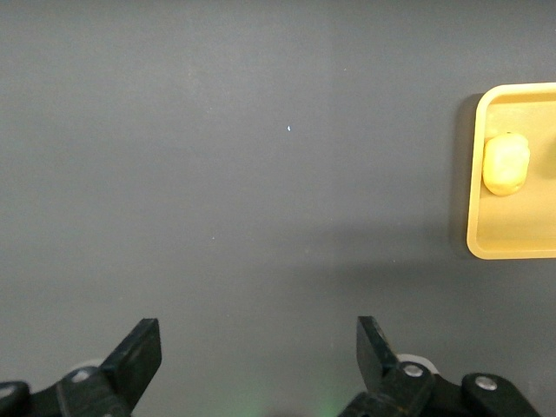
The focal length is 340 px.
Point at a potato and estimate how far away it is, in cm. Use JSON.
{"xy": [506, 163], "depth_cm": 48.2}
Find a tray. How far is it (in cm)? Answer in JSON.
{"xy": [476, 174], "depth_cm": 51.3}
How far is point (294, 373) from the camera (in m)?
0.634
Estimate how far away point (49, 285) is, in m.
0.610
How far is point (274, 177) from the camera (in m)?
0.546
